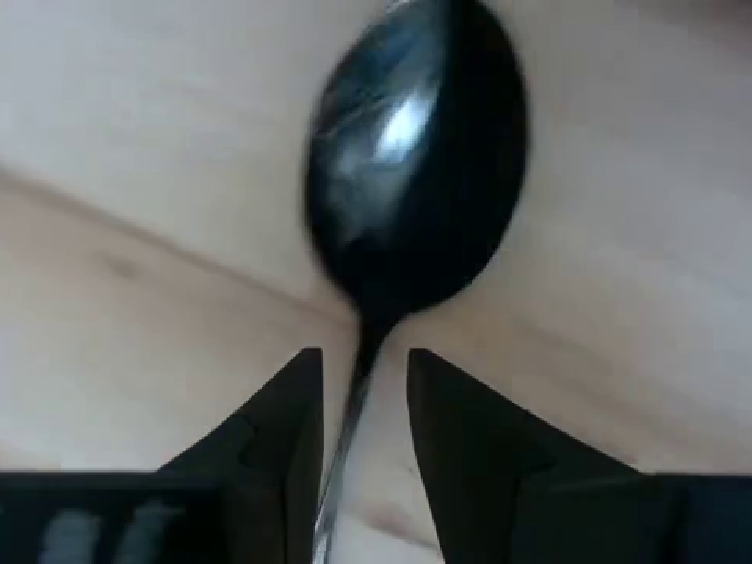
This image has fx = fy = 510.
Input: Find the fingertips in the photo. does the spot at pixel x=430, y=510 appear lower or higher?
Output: lower
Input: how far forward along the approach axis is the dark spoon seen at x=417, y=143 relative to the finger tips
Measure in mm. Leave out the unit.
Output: 6
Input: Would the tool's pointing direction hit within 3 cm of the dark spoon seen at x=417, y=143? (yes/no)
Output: no
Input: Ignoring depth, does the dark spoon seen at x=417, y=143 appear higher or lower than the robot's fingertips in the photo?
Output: higher
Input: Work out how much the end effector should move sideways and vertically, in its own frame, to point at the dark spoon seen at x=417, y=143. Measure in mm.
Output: right by 8 and up by 47
